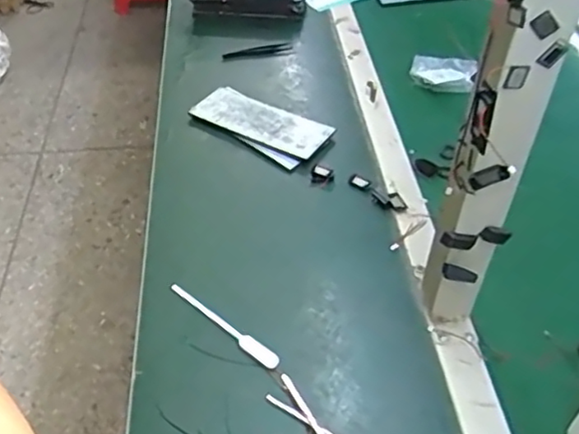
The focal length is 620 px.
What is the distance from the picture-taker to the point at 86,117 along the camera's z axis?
6.467 ft

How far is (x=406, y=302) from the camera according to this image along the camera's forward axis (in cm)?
68.4

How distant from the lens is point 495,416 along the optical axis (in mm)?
601

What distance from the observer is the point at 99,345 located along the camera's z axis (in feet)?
4.556

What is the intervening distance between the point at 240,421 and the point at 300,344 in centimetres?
10.2

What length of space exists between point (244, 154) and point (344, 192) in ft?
0.478

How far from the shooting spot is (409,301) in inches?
26.90

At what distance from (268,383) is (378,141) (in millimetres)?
385

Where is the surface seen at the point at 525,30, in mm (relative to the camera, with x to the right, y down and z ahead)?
(154, -125, 436)

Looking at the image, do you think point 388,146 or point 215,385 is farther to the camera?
point 388,146

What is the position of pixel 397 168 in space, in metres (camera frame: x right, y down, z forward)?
(0.134, -0.063, 0.816)

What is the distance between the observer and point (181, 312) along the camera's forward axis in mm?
657

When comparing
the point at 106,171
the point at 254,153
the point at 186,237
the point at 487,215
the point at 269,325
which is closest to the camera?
the point at 487,215

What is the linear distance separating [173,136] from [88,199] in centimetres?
95.2

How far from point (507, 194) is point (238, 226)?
32.4 cm

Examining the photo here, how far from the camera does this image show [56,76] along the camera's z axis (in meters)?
2.136

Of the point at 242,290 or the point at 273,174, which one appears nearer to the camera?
the point at 242,290

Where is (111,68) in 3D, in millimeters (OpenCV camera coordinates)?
(-647, -541, 2146)

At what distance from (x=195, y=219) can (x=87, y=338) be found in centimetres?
77.0

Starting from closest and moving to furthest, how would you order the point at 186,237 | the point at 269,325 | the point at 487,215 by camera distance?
the point at 487,215
the point at 269,325
the point at 186,237

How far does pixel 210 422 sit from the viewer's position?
0.572 m

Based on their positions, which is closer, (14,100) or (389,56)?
(389,56)

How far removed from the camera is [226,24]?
105.0 cm
